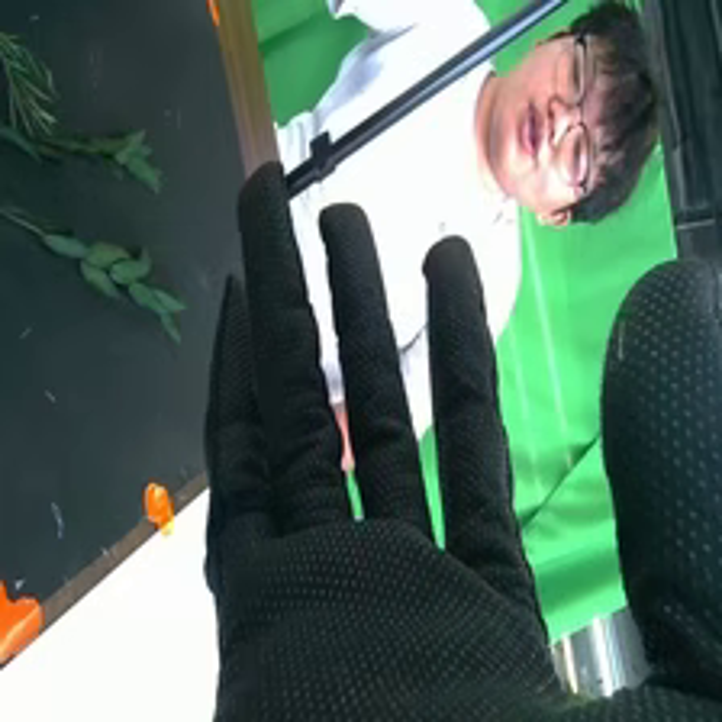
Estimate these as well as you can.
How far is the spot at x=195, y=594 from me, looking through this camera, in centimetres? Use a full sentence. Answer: The spot at x=195, y=594 sits 22.9 cm from the camera.
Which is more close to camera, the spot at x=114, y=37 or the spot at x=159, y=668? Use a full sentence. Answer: Of the spot at x=114, y=37 and the spot at x=159, y=668, the camera is closer to the spot at x=159, y=668.
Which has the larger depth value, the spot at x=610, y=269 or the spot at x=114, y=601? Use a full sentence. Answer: Comparing the spot at x=114, y=601 and the spot at x=610, y=269, the more distant object is the spot at x=610, y=269.
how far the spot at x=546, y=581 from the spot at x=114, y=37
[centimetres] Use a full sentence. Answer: The spot at x=546, y=581 and the spot at x=114, y=37 are 142.0 cm apart.
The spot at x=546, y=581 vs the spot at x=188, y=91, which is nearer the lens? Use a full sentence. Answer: Of the spot at x=546, y=581 and the spot at x=188, y=91, the lower depth value goes to the spot at x=188, y=91.
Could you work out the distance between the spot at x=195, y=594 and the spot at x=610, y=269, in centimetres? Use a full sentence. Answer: In the real scene, the spot at x=195, y=594 and the spot at x=610, y=269 are separated by 136.5 cm, point to point.
